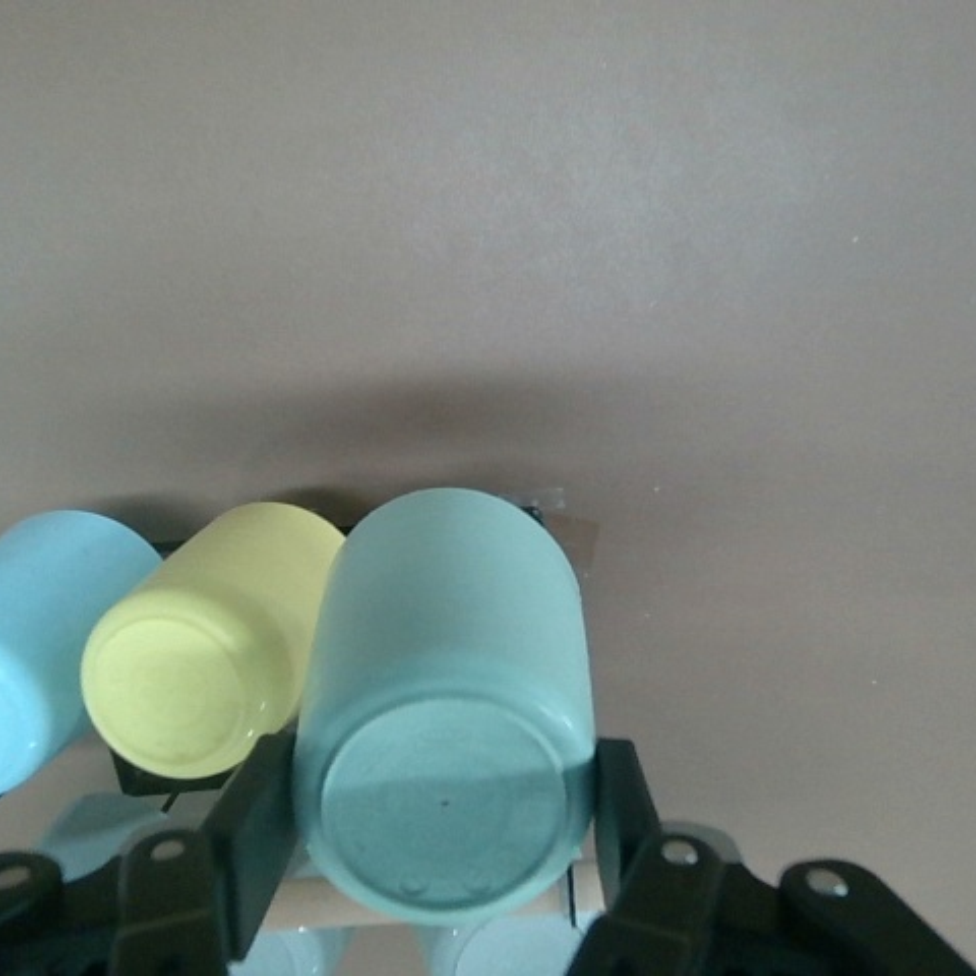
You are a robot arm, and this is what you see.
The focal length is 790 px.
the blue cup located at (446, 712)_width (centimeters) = 5.4
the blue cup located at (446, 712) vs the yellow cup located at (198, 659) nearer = blue cup
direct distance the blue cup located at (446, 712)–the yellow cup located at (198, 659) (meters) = 0.113
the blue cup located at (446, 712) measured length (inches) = 4.0
